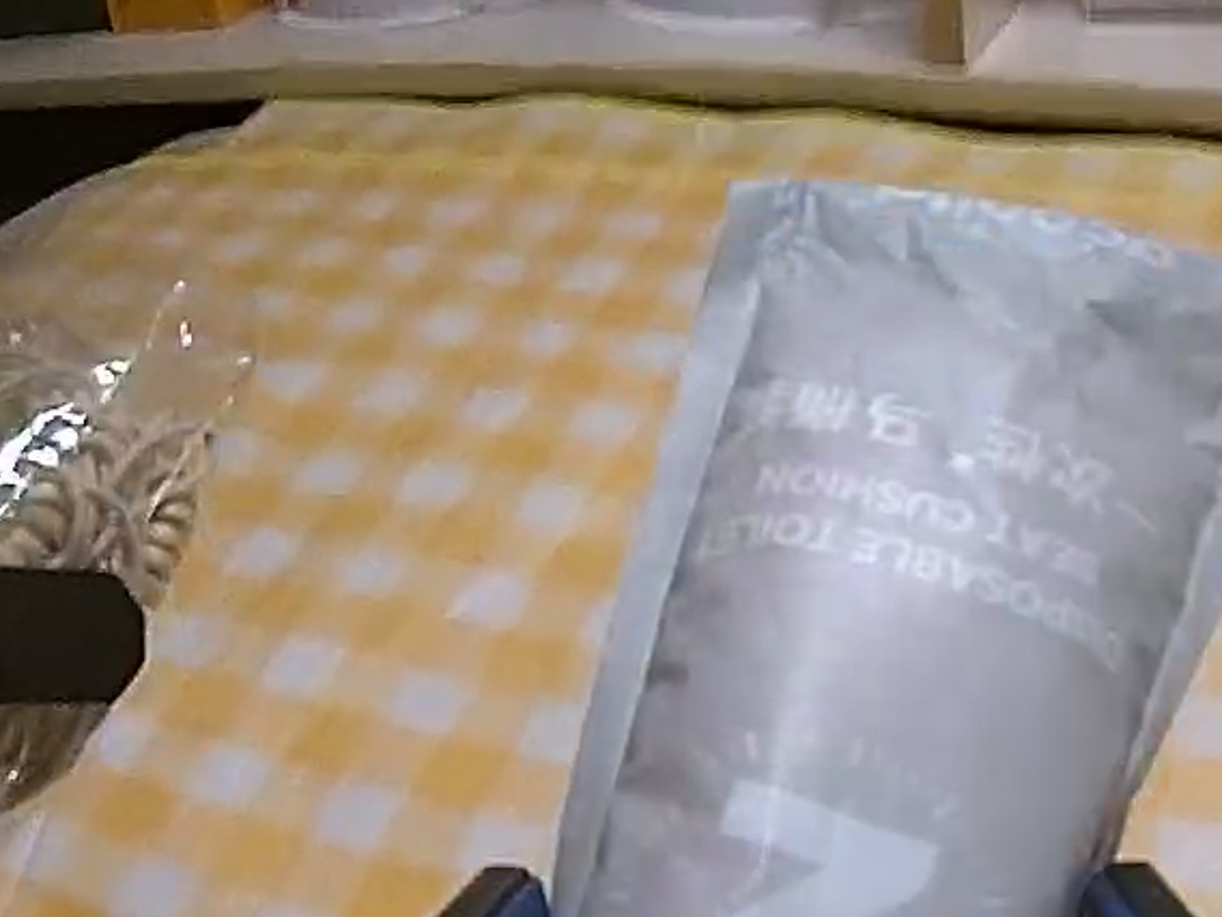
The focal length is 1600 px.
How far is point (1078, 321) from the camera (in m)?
0.14
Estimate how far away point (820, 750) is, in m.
0.13
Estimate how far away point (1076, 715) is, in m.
0.13
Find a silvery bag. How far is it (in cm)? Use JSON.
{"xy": [967, 450], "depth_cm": 13.3}
